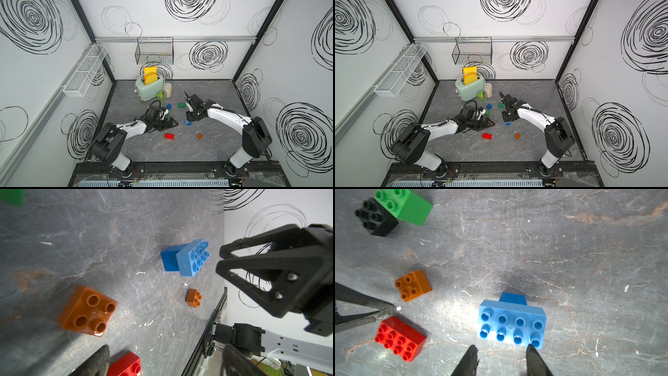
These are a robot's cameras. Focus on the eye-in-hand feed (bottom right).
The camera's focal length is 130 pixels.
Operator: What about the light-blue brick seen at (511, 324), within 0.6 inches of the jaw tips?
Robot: no
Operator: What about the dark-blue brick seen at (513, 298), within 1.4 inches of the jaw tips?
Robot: no
